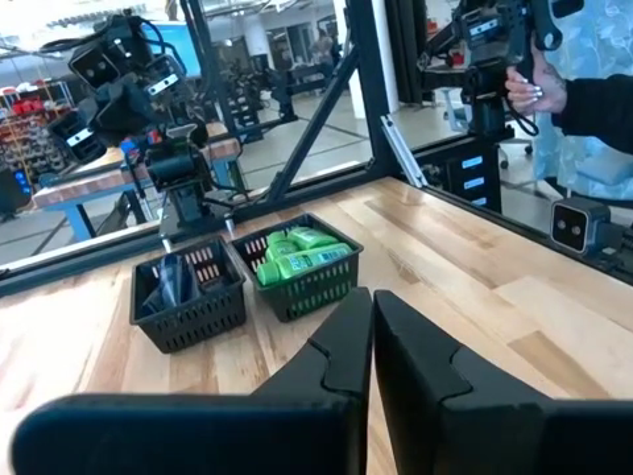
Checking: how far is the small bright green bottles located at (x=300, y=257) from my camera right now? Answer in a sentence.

From the viewpoint of this photo, the small bright green bottles located at (x=300, y=257) are 0.433 m away.

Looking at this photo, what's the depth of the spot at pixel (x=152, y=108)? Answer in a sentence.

Seen from the camera, the spot at pixel (x=152, y=108) lies at a depth of 0.550 m.

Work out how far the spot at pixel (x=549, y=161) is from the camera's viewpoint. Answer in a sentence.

Seen from the camera, the spot at pixel (x=549, y=161) lies at a depth of 2.448 m.

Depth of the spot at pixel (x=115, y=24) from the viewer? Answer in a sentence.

The estimated depth of the spot at pixel (x=115, y=24) from the camera is 0.566 m.

